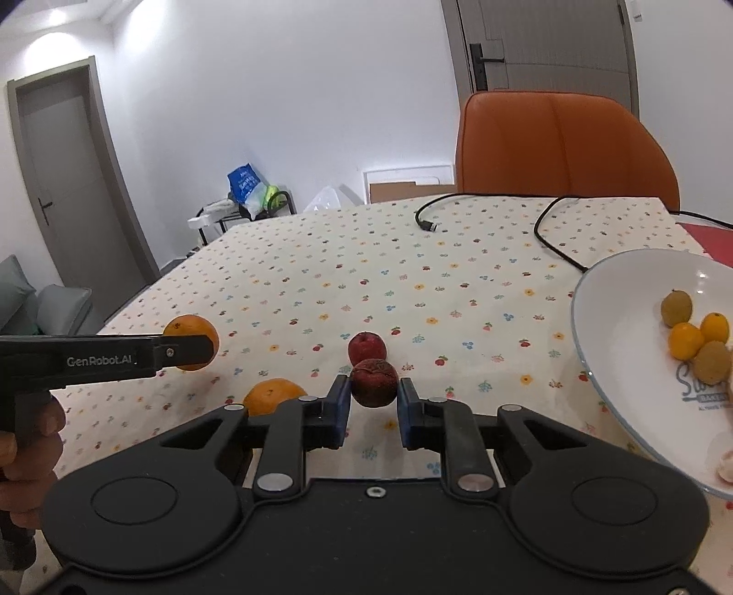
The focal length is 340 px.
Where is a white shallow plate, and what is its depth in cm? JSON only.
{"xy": [619, 320], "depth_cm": 18.0}
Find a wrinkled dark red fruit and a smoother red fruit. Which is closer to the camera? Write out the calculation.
Wrinkled dark red fruit: at (374, 381), depth ≈ 13.0 cm
Smoother red fruit: at (367, 348), depth ≈ 20.8 cm
Compare the depths: 13.0 < 20.8
Closer: wrinkled dark red fruit
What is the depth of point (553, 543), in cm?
3.7
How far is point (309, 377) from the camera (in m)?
0.219
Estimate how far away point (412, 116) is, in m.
1.466
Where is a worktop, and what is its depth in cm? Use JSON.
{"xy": [320, 274], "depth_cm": 33.8}
